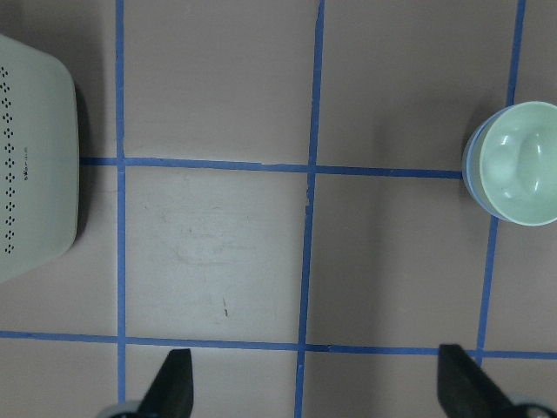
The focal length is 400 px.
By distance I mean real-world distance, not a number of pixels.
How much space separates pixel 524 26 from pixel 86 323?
672 mm

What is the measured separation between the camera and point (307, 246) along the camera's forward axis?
52.5 centimetres

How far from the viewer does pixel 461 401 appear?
125 mm

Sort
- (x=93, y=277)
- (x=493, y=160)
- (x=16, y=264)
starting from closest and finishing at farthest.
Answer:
(x=16, y=264)
(x=493, y=160)
(x=93, y=277)

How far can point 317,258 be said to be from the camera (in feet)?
1.728

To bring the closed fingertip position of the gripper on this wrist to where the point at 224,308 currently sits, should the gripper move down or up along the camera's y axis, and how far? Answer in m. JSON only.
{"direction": "down", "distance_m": 0.073}

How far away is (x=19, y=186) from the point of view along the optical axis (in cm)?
38.9

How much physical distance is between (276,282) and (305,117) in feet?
0.709

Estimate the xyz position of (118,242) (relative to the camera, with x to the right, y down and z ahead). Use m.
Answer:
(-0.210, 0.041, 0.524)

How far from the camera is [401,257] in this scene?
527 mm

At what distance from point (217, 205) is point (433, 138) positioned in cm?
28.7

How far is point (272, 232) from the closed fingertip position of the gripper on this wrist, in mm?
364

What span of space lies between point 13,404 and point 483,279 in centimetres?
66.1

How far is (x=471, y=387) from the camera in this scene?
118 mm

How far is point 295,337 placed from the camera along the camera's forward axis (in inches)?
21.32

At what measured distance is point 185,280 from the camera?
531 millimetres

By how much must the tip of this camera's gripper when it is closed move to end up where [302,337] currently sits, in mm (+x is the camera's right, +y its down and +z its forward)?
(17, 113, 381)

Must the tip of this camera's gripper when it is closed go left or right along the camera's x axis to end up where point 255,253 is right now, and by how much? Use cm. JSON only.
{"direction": "left", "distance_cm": 4.5}

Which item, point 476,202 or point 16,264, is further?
point 476,202

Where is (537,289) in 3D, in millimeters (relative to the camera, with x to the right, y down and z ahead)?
(340, 105, 534)

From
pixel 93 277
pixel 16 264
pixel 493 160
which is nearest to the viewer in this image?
pixel 16 264

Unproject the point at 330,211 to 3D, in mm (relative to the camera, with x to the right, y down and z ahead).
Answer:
(64, 1, 518)

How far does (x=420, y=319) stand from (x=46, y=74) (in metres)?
0.536

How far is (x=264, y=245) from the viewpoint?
52.4 cm

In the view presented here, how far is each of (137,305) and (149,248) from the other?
79 mm

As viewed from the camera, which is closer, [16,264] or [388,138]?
[16,264]

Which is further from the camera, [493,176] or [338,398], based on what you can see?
[338,398]
